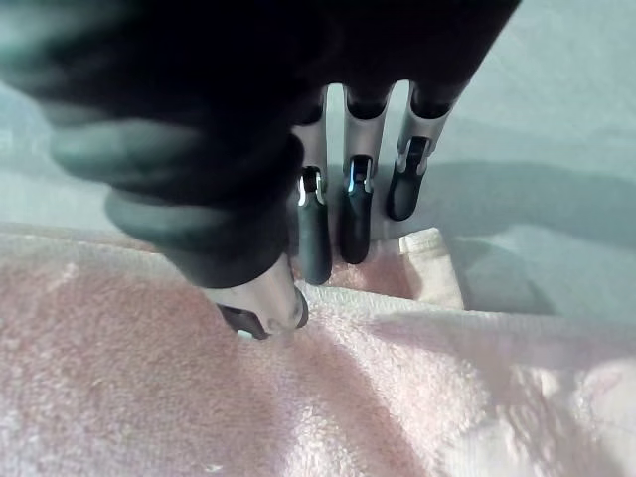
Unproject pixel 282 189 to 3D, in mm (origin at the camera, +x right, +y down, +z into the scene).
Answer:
(-6, -12, 61)

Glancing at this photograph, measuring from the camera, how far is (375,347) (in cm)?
12.3

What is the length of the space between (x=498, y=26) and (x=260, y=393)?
12.4 centimetres

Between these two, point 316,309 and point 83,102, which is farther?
point 316,309

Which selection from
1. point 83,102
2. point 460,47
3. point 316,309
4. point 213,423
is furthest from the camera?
point 316,309

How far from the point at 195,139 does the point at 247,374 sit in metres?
0.089

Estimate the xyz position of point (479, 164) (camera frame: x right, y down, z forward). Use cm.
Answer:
(8.0, -4.1, 14.2)

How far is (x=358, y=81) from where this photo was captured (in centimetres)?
6.7

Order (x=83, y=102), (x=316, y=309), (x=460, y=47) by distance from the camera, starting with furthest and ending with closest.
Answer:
(x=316, y=309) > (x=460, y=47) > (x=83, y=102)

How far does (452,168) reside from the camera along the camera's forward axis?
14.1cm

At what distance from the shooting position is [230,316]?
7.7cm

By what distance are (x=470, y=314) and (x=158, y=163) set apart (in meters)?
0.135

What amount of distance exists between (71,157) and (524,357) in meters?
0.171

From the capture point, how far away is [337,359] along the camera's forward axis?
120 millimetres

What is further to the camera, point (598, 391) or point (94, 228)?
point (598, 391)

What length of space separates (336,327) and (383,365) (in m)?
0.024

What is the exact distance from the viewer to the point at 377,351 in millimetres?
122

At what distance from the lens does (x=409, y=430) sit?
114 millimetres

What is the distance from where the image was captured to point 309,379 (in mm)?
116

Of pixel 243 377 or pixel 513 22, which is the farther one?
pixel 513 22

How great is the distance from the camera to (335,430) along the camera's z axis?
110 mm

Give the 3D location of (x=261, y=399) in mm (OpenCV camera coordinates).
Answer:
(-18, 54, 108)

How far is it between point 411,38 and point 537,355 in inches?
5.69
